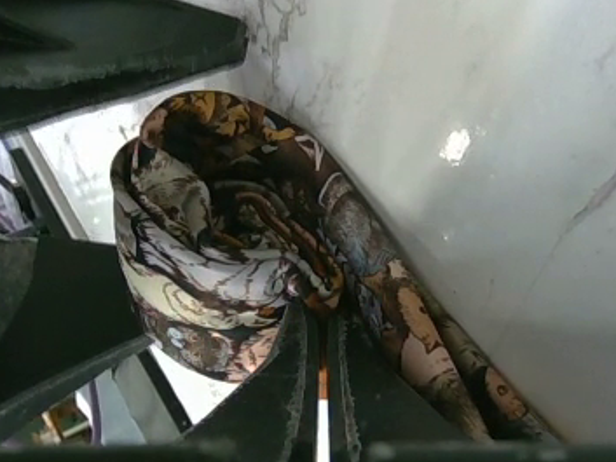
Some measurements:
The camera sees point (581, 79) at a depth of 0.080 m.
The distance of point (7, 14) from point (477, 175) is about 0.092 m.
The distance between the camera and point (374, 126) comes out to 0.120 m.
Looking at point (597, 67) and point (7, 14), what sits nearer the lens is point (597, 67).
The straight-line distance between point (374, 126) and point (597, 67) is 0.049 m.
